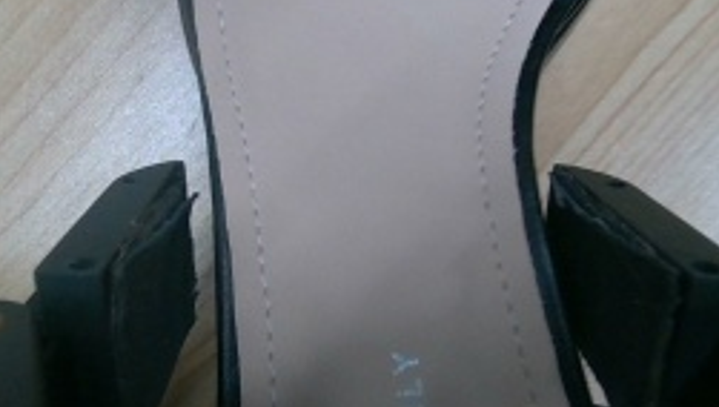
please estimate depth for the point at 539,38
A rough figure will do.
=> 4 inches
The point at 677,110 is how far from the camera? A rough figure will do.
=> 5 inches
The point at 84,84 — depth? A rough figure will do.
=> 5 inches
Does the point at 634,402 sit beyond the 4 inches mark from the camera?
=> no
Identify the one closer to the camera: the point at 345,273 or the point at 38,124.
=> the point at 345,273
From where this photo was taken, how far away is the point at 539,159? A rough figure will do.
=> 5 inches
